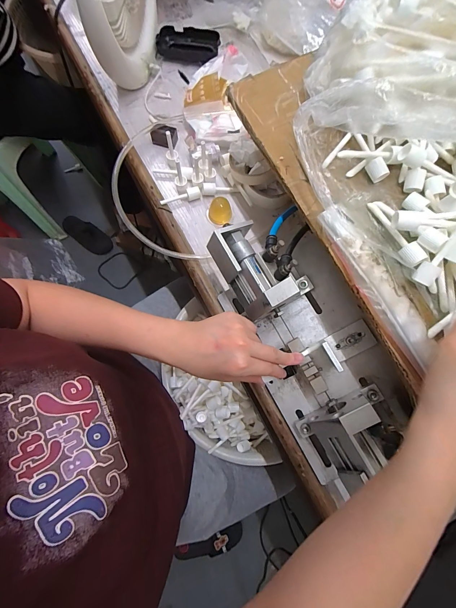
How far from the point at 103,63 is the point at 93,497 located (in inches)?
23.64

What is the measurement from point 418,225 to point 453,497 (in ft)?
0.74

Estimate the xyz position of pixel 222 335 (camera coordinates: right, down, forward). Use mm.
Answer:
(-5, 33, 302)

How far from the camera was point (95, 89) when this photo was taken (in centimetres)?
50.4

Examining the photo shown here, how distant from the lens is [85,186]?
4.288 ft

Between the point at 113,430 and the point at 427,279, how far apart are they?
33.4cm

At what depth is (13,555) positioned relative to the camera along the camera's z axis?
173 mm

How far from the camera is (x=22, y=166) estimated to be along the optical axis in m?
1.29

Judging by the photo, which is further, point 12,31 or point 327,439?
point 12,31

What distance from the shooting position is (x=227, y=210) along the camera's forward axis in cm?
44.8

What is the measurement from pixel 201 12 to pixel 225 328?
658 millimetres

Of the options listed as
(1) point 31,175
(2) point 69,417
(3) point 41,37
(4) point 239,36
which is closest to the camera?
(2) point 69,417

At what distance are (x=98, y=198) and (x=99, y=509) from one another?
1.34 m

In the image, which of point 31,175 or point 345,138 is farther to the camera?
point 31,175

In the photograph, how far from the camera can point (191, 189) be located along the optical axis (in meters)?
0.46

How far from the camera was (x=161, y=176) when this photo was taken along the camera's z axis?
47.4 cm

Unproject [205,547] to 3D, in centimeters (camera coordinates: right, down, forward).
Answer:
(-7.7, 82.2, 97.5)

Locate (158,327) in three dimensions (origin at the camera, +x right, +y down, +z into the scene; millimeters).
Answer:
(-77, 26, 323)

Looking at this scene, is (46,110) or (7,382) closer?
(7,382)

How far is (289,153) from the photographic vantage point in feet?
1.12

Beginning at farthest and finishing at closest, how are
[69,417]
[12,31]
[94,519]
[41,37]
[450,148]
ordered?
1. [41,37]
2. [12,31]
3. [450,148]
4. [69,417]
5. [94,519]

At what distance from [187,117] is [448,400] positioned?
1.734ft

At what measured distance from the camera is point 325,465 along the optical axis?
0.37 meters
